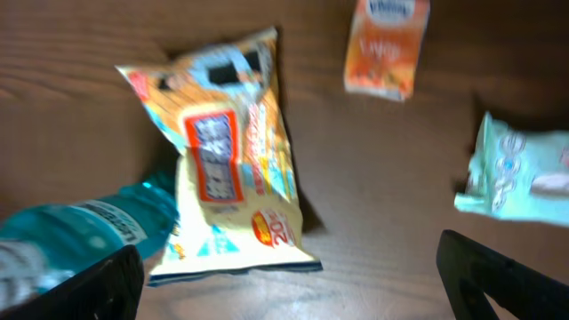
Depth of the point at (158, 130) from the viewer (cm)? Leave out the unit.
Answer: 28.2
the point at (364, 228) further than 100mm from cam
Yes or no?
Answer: yes
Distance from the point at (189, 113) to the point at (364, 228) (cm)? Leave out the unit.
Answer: 17.6
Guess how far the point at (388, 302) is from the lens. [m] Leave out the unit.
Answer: 0.256
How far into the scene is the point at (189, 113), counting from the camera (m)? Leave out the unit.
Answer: 0.209
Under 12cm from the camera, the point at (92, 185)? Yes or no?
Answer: no
